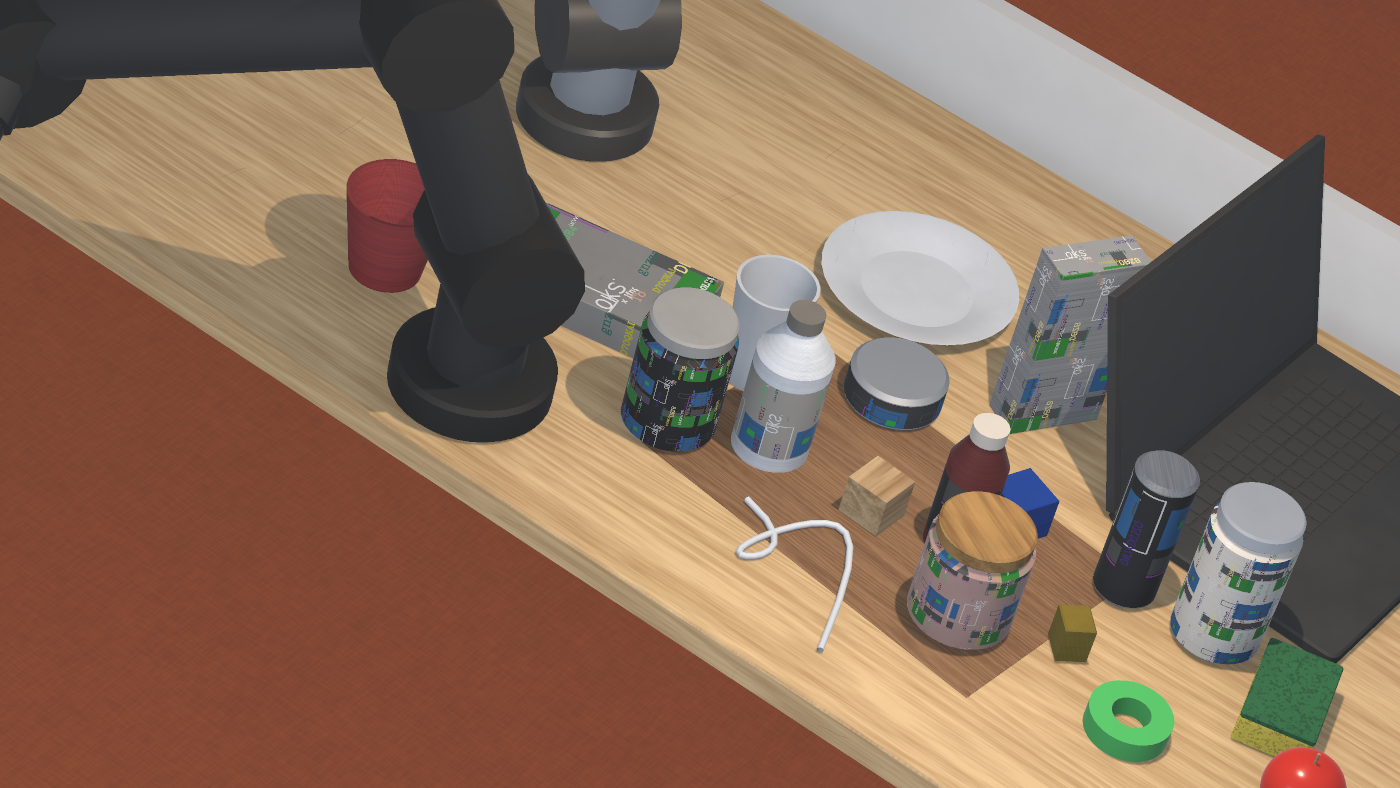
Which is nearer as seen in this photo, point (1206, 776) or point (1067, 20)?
point (1206, 776)

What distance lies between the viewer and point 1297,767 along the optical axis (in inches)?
115.61

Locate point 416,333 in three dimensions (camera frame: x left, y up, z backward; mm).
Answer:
(231, 49, -3138)

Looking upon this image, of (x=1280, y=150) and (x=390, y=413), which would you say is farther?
(x=1280, y=150)

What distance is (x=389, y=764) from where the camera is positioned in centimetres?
376.7

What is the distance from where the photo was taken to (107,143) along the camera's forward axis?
3.293 meters

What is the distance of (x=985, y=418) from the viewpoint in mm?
3055

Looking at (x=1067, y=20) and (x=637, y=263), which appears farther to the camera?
(x=1067, y=20)

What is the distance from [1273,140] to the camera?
4840 mm

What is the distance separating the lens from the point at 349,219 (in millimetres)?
3190

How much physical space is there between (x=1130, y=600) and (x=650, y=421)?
16.26 inches

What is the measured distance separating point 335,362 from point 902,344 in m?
0.480

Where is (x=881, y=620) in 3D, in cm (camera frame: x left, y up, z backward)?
(-14.4, -17.9, -304.9)

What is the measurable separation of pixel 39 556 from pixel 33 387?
0.822 feet

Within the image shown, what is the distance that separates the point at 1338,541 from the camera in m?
3.212

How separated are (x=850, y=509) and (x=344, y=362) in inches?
16.92

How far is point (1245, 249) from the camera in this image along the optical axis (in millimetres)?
3239
